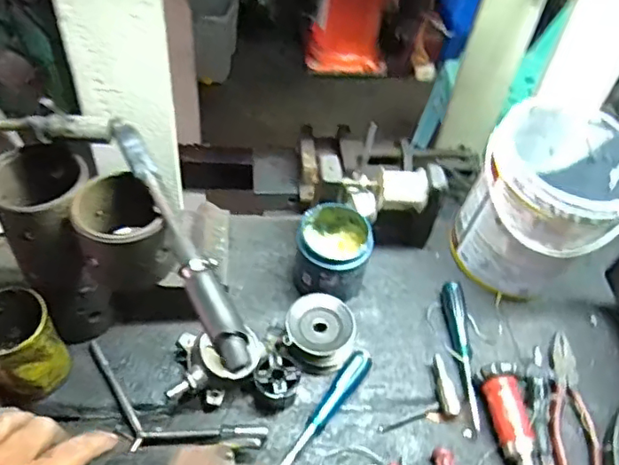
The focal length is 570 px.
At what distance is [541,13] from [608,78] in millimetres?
311

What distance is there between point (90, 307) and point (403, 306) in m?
0.385

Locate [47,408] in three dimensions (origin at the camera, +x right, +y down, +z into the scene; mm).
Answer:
(-293, 197, 636)

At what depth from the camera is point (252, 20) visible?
2.395 m

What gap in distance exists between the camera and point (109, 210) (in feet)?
1.819

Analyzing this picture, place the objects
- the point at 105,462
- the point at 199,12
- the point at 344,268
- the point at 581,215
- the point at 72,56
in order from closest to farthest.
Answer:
the point at 105,462 < the point at 581,215 < the point at 344,268 < the point at 72,56 < the point at 199,12

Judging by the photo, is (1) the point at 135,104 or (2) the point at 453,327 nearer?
(2) the point at 453,327

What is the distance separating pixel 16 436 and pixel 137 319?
0.308 meters

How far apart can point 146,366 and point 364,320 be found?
0.272m

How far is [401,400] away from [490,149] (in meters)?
0.315

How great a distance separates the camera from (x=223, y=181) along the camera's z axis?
1.560 meters

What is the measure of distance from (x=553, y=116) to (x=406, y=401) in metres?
0.400

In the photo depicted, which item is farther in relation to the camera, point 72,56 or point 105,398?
point 72,56

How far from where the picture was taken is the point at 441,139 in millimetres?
1278

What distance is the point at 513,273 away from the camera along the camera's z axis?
29.46 inches

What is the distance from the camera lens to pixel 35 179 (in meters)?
0.577

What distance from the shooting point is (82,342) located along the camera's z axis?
674 millimetres

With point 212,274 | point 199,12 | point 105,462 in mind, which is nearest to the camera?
point 105,462

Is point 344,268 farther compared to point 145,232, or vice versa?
point 344,268

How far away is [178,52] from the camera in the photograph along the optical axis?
1.072m

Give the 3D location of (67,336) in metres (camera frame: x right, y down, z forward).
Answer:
(-0.279, 0.121, 0.658)

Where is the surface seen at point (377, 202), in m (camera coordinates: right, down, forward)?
(0.087, -0.038, 0.733)

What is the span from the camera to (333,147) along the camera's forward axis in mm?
1109
